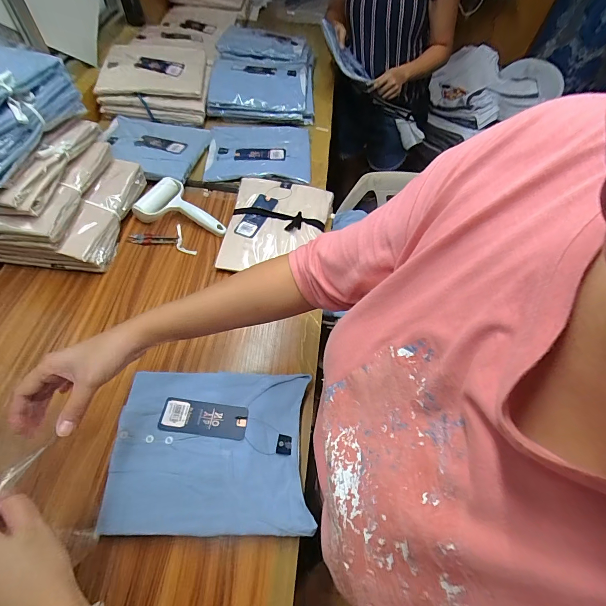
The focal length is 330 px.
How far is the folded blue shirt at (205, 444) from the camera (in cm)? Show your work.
Edges: (95, 527), (317, 526)
Real size ≈ 31.7 cm
Size in pixels = √((317 - 95)² + (527 - 526)²) = 222 px
Depth = focal length × real size / size in pixels = 330 × 31.7 / 222 = 47.1 cm
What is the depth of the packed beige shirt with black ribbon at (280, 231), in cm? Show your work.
Edges: (215, 267), (331, 193)
Real size ≈ 29.3 cm
Size in pixels = √((331 - 215)² + (267 - 193)²) = 138 px
Depth = focal length × real size / size in pixels = 330 × 29.3 / 138 = 70.1 cm
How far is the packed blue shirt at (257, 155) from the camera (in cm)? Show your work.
Edges: (207, 154), (310, 156)
Real size ≈ 25.4 cm
Size in pixels = √((310 - 207)² + (156 - 154)²) = 103 px
Depth = focal length × real size / size in pixels = 330 × 25.4 / 103 = 81.4 cm
